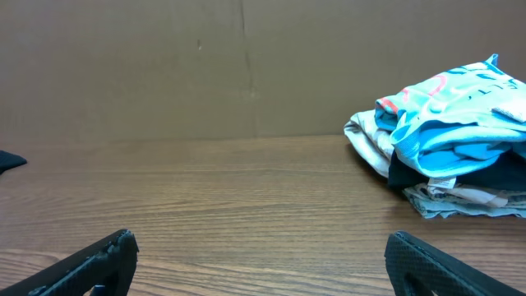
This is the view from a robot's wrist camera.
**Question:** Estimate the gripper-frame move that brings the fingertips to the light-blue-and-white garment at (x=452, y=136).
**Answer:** right: 20.3 cm, down: 3.5 cm, forward: 19.0 cm

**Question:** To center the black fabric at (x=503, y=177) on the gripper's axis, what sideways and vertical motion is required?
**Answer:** right: 26.4 cm, down: 7.8 cm

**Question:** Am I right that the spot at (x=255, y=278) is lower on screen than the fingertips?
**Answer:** yes

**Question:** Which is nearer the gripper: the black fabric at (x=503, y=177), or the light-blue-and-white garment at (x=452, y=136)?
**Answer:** light-blue-and-white garment

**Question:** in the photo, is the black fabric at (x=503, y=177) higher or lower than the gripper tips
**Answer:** higher

